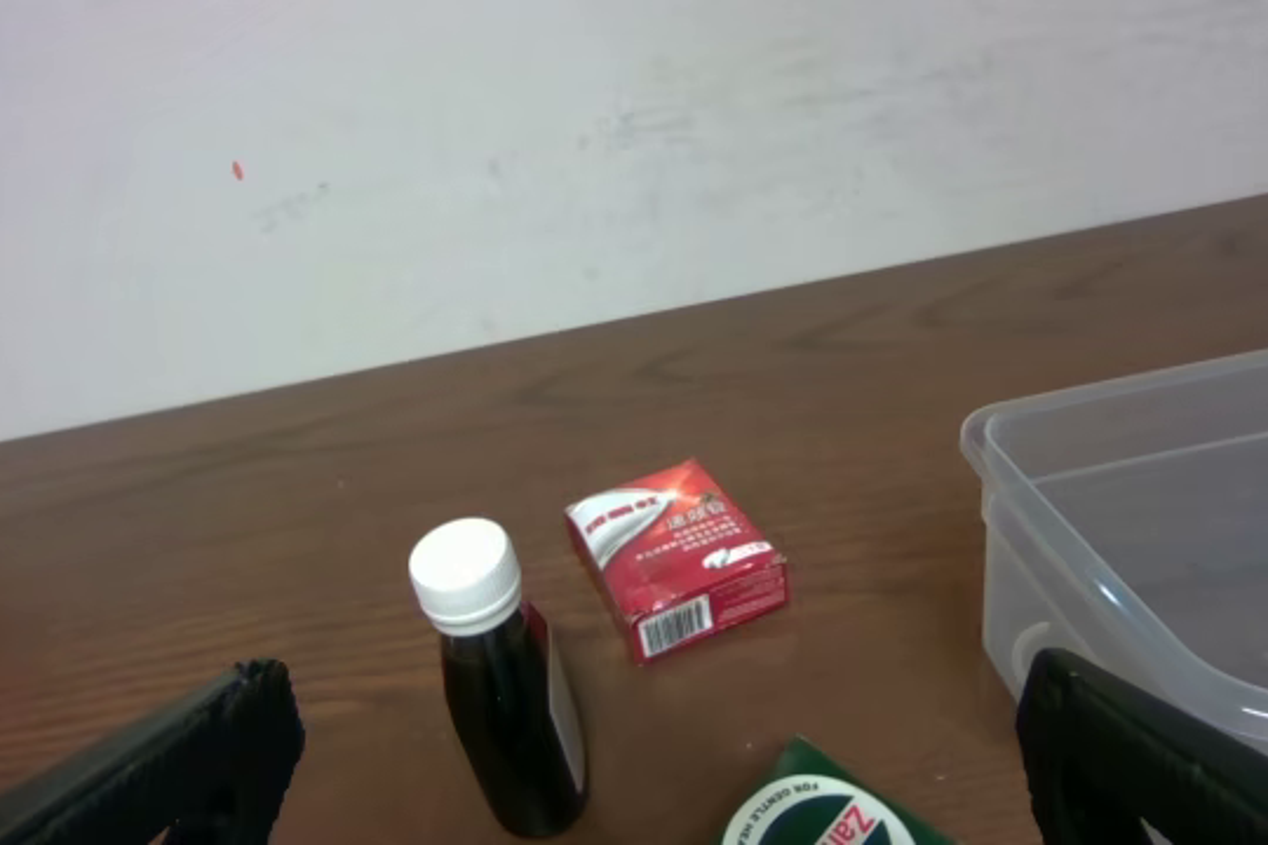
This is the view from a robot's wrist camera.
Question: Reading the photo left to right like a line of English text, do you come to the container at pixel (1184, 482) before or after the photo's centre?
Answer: After.

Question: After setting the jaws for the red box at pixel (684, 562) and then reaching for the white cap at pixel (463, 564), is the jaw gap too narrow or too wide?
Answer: Too wide.

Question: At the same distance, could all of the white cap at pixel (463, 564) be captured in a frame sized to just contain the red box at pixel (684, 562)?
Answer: Yes.

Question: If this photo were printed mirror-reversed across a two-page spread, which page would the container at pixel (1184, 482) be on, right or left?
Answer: Left.

